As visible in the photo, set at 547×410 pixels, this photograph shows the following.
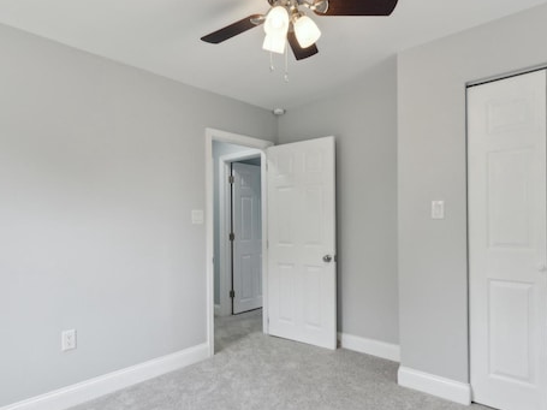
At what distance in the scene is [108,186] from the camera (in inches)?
106

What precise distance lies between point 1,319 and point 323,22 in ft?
8.76

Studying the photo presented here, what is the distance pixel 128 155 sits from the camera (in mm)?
2816

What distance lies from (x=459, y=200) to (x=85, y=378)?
112 inches

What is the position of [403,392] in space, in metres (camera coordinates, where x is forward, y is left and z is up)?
(2.61, -0.91, -1.32)

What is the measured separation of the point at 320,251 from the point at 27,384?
2.48 m

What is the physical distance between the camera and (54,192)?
240cm

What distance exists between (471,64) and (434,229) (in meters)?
1.11

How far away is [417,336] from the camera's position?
267 centimetres

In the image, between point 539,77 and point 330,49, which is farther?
point 330,49

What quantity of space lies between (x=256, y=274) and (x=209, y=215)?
1.91 meters

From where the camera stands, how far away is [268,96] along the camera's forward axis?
362 cm

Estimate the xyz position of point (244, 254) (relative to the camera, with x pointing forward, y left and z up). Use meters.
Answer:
(4.89, 0.39, -0.66)

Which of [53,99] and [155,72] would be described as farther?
[155,72]

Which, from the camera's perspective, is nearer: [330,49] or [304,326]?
[330,49]

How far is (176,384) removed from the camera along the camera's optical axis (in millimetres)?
2753

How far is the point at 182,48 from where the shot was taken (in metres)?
2.60

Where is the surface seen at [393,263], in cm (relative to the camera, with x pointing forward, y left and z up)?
(322, -104, -51)

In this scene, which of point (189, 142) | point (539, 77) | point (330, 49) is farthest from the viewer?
point (189, 142)

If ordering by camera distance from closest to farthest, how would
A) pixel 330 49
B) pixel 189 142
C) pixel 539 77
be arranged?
pixel 539 77
pixel 330 49
pixel 189 142

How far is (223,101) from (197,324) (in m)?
2.10

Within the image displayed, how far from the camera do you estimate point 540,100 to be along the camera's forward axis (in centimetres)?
225

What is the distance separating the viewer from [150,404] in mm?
2441
